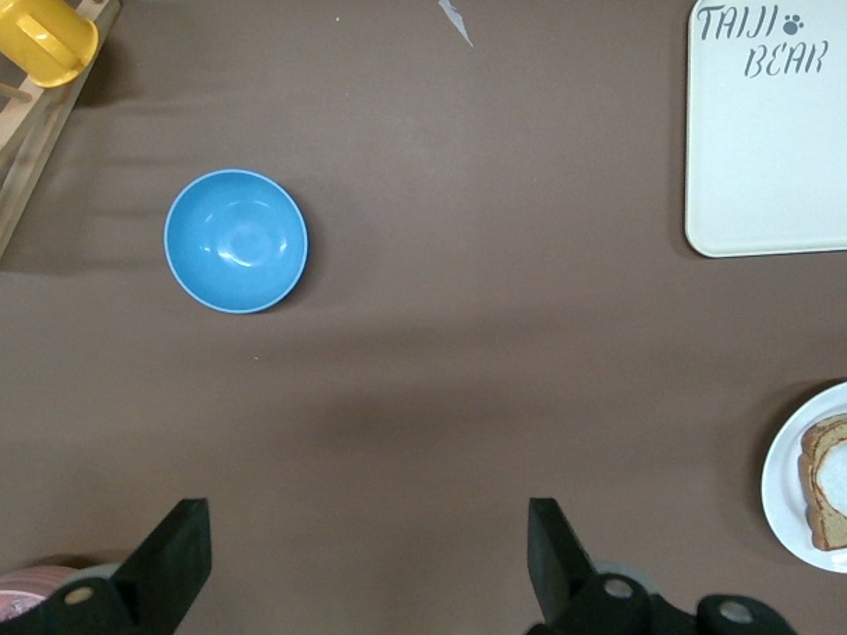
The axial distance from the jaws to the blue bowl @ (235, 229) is 15.3 inches.
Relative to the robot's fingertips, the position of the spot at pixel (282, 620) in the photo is lower.
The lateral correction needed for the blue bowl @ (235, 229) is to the left.
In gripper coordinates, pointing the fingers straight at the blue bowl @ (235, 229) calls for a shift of 6.4 inches left and 4.2 inches up.
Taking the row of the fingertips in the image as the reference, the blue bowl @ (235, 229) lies above it.
